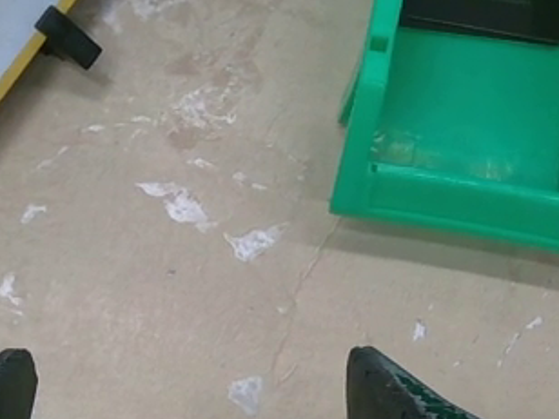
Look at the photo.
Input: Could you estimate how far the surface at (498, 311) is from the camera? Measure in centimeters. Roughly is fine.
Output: The camera is 34cm from the surface at (498, 311).
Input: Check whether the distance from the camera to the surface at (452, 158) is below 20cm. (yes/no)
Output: No
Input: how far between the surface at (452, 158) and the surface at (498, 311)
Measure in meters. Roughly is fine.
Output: The distance is about 0.08m.
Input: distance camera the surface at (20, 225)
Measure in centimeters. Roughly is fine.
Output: About 33cm.
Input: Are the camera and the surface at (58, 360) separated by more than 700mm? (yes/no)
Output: No
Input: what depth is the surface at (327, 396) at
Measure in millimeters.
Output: It's about 322mm away.
